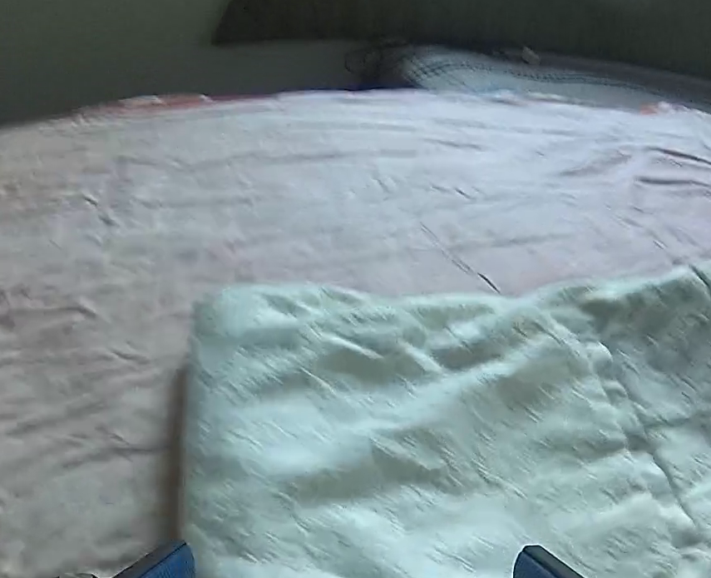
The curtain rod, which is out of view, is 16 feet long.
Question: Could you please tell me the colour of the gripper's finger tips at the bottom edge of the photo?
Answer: The finger tips are dark blue and black.

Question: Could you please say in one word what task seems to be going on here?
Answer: Folding

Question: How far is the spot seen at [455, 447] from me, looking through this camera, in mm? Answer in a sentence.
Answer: Looking through the camera, the spot seen at [455, 447] is about 226 millimeters away.

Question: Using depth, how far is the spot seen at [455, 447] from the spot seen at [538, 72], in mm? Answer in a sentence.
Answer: The Euclidean distance from the spot seen at [455, 447] to the spot seen at [538, 72] measures 1228 millimeters.

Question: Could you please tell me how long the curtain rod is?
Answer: 16 feet

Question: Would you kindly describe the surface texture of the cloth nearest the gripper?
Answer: It has a wrinkled surface with small, raised-looking marks across it.

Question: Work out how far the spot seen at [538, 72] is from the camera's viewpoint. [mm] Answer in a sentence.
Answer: The picture puts the spot seen at [538, 72] at a depth of 1269 millimeters.

